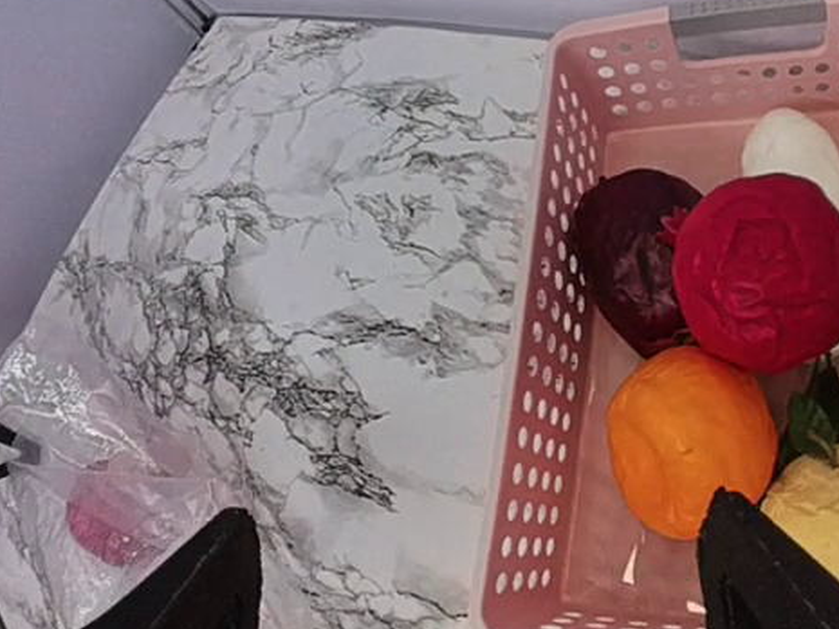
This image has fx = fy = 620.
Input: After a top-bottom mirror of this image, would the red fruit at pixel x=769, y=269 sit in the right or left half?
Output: Right
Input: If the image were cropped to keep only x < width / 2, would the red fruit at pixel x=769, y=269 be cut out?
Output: Yes
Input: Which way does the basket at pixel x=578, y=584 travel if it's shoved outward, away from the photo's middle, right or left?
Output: Right
